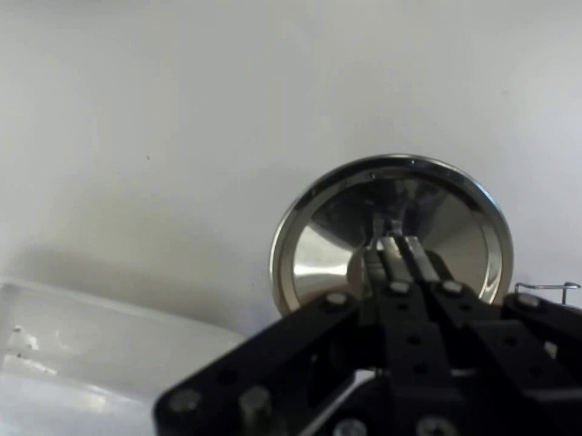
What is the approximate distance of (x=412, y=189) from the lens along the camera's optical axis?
18.5 cm

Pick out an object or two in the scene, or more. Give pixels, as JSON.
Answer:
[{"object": "wire handle", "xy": [548, 287]}]

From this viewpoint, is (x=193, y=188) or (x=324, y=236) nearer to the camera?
(x=324, y=236)

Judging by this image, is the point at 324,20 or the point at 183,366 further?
the point at 183,366

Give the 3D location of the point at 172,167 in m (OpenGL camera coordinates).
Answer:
(-0.072, 0.031, -0.278)

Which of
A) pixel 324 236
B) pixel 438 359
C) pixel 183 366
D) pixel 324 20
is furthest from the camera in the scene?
pixel 183 366

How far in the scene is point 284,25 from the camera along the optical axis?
0.27m

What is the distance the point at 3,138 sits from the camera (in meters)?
0.27

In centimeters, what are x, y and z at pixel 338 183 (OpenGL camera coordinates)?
(2.0, 1.4, -18.6)

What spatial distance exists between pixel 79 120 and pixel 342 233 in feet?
0.59

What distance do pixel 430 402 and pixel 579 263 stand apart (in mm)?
271

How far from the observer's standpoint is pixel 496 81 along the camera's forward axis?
0.27 meters

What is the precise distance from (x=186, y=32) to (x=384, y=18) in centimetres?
11.8

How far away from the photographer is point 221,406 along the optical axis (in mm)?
85

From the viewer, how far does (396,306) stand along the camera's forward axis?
11.8cm

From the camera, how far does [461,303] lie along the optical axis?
0.12 metres

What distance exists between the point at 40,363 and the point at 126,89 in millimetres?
178

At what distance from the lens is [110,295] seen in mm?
286
